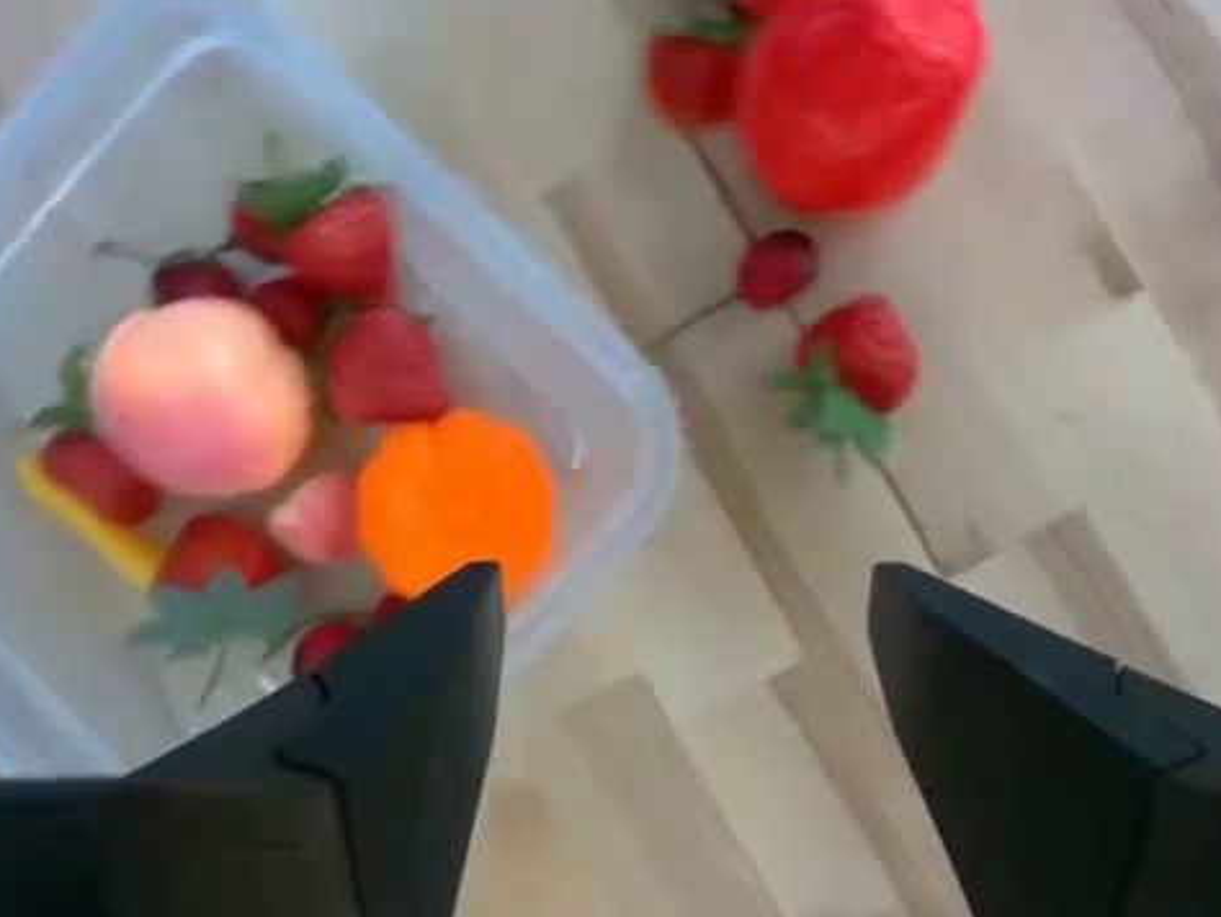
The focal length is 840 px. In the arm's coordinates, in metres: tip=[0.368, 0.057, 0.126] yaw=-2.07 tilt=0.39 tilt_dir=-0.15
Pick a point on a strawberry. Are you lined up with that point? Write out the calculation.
Strawberry: at (385, 372)
Spot straight below the gripper: (731, 521)
Error right in the picture ≈ -0.090 m
Error up in the picture ≈ 0.040 m
Picture right, in the arm's axes = (cos(yaw), sin(yaw)) = (cos(-2.07), sin(-2.07)) = (-0.479, -0.878)
Picture up, in the arm's axes = (-sin(yaw), cos(yaw)) = (0.878, -0.479)
Move = error right × picture right + error up × picture up = -0.090 × (-0.479, -0.878) + 0.040 × (0.878, -0.479) = (0.078, 0.060) m
Goal = tip + move = (0.368, 0.057) + (0.078, 0.060) = (0.446, 0.117) m
Distance to move = √(0.078² + 0.060²) = 0.098 m
Lined up (within 0.02 m)? 0.098 ≥ 0.02, so no
